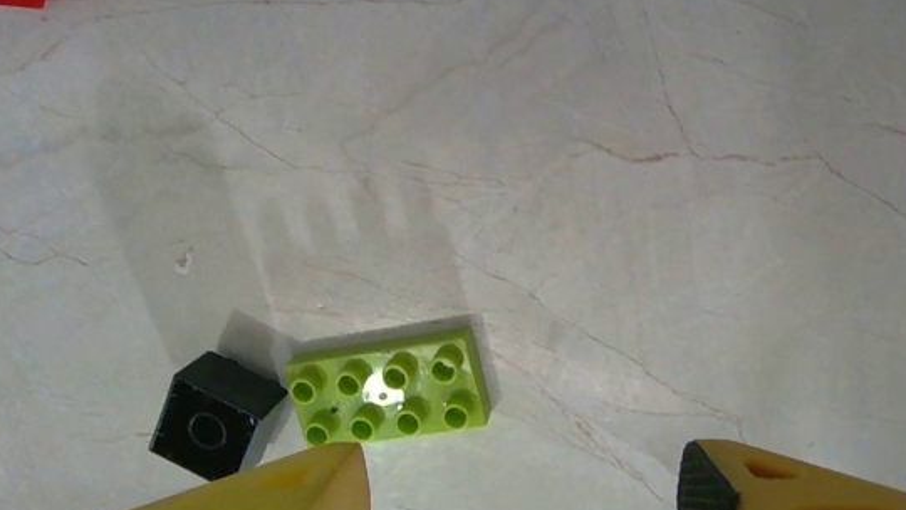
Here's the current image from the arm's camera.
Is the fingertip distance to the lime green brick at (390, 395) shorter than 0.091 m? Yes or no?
No
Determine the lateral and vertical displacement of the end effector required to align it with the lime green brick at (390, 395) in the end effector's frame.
0.042 m to the left and 0.071 m down
